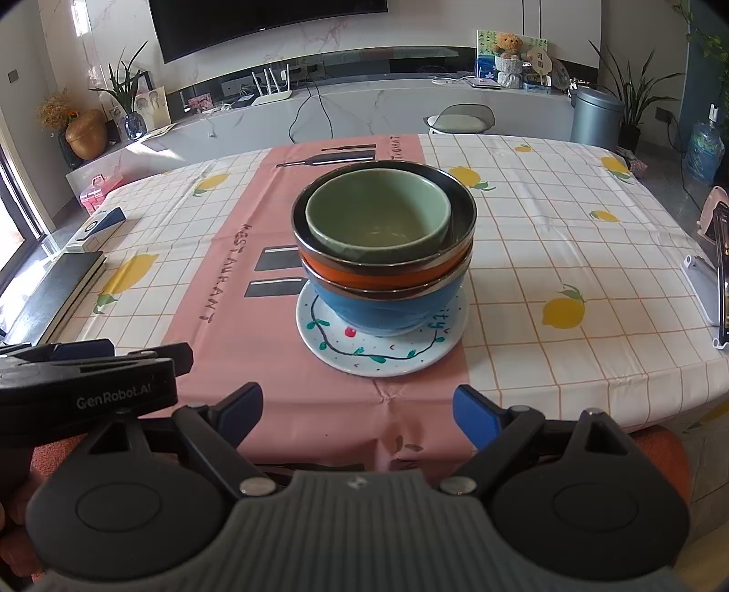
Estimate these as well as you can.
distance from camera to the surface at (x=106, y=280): 41.2 cm
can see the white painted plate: yes
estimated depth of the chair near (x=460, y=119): 120.3 cm
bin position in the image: (x=595, y=114)
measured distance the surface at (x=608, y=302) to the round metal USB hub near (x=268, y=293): not in view
